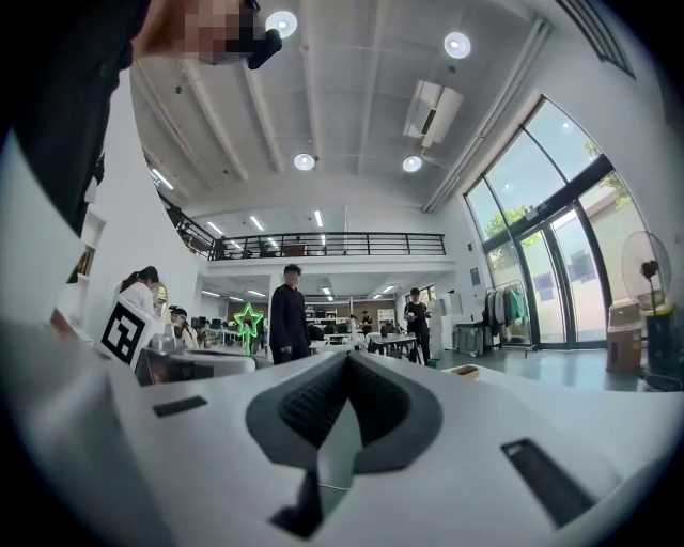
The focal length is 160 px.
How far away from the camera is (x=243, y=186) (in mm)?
5260

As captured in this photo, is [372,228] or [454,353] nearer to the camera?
[454,353]

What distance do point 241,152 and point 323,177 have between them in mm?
3177

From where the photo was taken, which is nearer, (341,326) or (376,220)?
(341,326)

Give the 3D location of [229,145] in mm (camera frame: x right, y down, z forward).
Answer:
(-3925, -4101, 3820)

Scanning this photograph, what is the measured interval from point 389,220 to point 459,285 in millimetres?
3114

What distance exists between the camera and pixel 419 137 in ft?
10.801

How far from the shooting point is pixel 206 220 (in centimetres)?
627.4

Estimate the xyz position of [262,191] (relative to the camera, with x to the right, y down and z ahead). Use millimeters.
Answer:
(-3184, -2900, 5264)

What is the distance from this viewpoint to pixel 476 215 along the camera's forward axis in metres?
3.879

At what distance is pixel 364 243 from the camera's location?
4991 mm

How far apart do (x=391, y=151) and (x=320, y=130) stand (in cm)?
235.9

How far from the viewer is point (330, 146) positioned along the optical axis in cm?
454.3

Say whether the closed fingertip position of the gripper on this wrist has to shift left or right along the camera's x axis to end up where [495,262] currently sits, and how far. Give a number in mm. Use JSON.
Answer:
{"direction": "right", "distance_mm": 3821}

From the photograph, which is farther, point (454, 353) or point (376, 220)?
point (376, 220)

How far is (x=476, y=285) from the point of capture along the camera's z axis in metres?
3.656

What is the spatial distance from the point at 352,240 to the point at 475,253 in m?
3.606

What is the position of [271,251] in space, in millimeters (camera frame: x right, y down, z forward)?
(-2413, -565, 4839)

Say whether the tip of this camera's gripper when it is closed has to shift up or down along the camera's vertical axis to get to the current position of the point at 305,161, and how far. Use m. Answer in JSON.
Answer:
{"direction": "up", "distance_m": 2.881}

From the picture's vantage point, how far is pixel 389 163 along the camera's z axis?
492.8 centimetres

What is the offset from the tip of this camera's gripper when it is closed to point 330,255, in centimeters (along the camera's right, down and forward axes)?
(-45.2, -42.1, 425.3)

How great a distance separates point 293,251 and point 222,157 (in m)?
4.509

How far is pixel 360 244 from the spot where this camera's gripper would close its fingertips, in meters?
4.935

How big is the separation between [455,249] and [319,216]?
5333 millimetres

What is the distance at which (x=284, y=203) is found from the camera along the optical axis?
5230 mm
